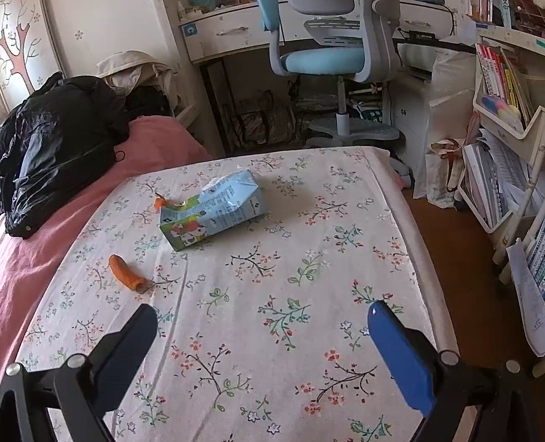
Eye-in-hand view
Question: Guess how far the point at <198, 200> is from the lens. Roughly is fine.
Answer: That's 311 mm.

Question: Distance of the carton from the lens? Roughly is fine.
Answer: Its depth is about 286 mm.

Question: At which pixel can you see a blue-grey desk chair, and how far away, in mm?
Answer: <330, 35>, 607 mm

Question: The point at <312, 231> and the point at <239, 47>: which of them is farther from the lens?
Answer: The more distant is the point at <239, 47>.

